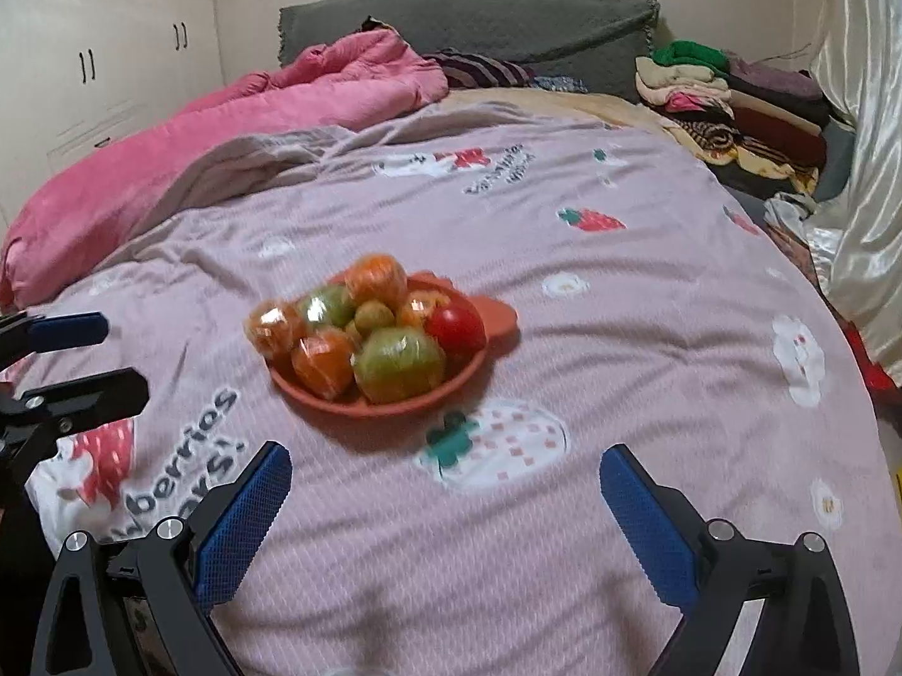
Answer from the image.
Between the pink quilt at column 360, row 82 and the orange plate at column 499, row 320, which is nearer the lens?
The nearer one is the orange plate.
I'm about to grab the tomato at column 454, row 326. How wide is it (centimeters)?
Looks like 3 centimeters.
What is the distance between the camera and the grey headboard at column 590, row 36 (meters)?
1.34 meters.
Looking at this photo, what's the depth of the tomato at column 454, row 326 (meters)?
The tomato at column 454, row 326 sits about 0.21 meters away.
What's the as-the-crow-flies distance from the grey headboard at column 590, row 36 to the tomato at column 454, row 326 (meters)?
About 2.00 meters apart.
